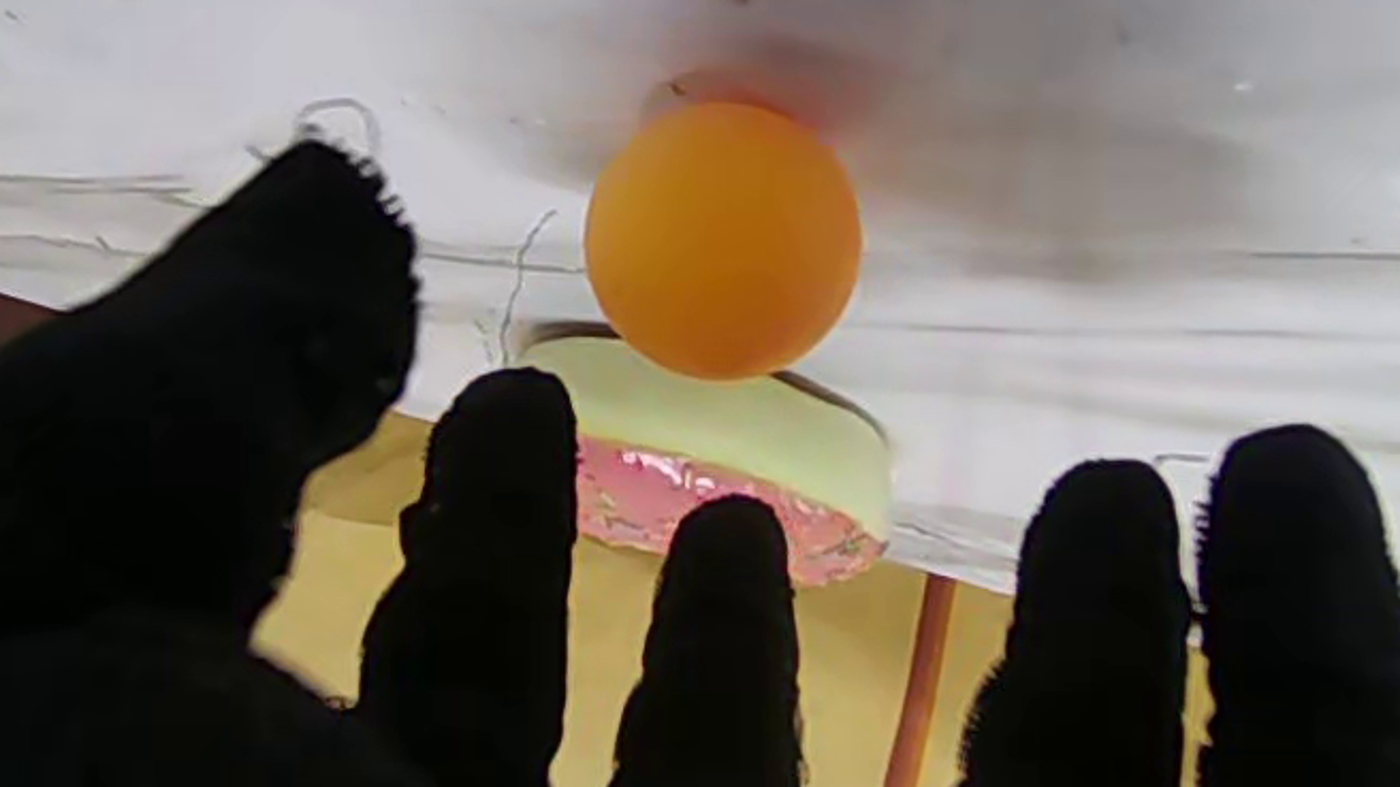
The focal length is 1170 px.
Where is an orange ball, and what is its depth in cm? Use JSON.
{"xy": [720, 231], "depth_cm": 15.6}
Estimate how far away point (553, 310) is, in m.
0.267
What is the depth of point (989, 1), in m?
0.139
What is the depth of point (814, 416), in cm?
26.1
